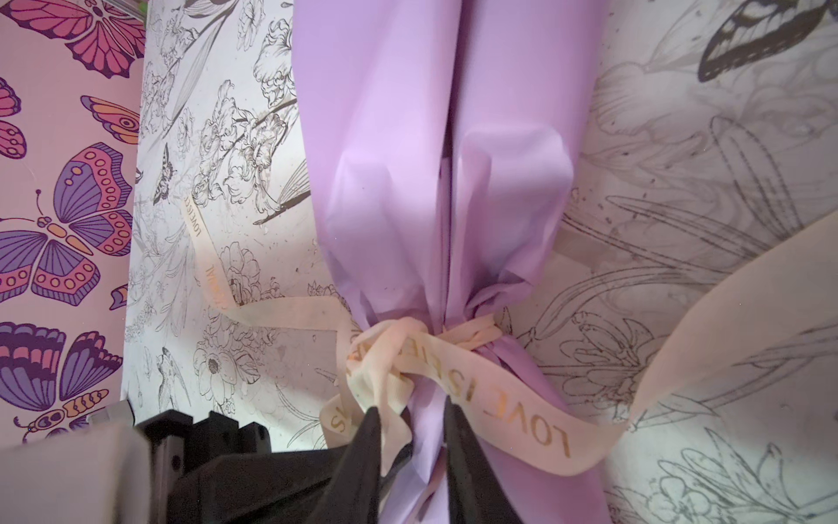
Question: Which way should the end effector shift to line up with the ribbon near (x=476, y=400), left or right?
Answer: right

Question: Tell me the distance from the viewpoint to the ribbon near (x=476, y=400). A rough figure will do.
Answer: roughly 10 cm

